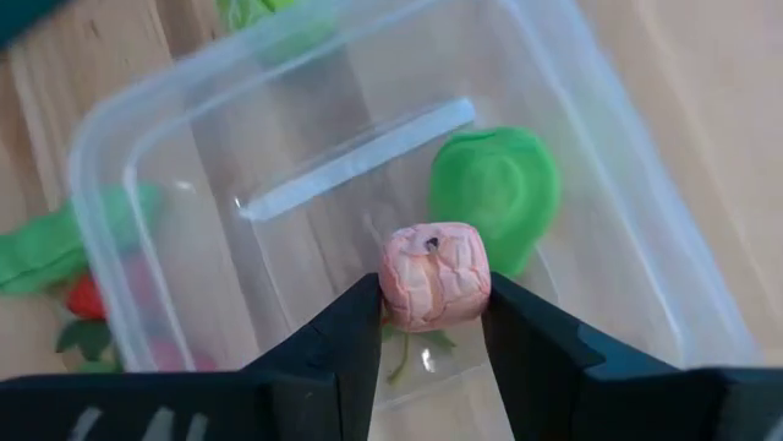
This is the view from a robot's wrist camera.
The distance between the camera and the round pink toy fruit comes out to 10 centimetres.
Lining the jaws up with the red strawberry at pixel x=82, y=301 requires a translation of 15 centimetres to the left and 4 centimetres down.
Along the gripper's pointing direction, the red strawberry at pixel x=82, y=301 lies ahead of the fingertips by 5 centimetres.
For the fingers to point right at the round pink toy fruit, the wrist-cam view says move up.
